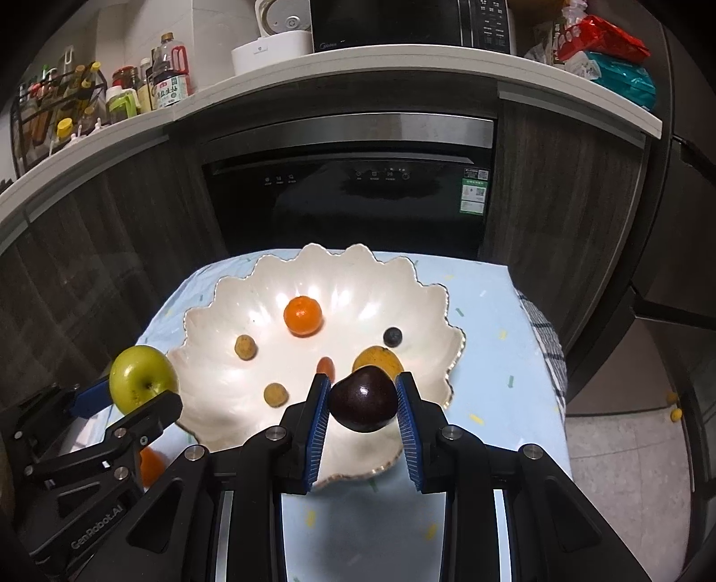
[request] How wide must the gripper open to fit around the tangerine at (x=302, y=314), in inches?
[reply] I'd estimate 1.7 inches.
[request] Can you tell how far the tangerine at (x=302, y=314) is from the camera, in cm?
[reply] Approximately 29.7 centimetres.
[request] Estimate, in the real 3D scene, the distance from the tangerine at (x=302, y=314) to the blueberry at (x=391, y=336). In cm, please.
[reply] I'd say 10.0 centimetres.
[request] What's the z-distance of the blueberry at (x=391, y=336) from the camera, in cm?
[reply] The depth is 28.8 centimetres.
